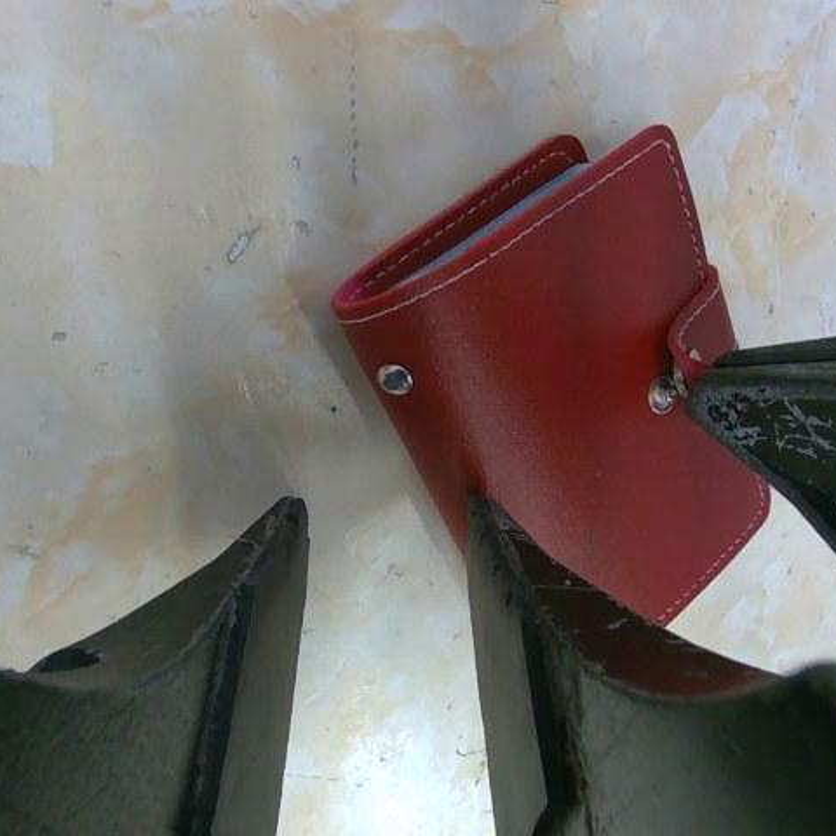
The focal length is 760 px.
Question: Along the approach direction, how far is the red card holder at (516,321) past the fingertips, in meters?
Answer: Projected onto the approach axis, the distance from the fingertips to the red card holder at (516,321) comes to 0.023 m.

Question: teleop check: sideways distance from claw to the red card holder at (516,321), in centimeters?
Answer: The arm's lateral step to align the jaws with the red card holder at (516,321) is 2.5 cm right.

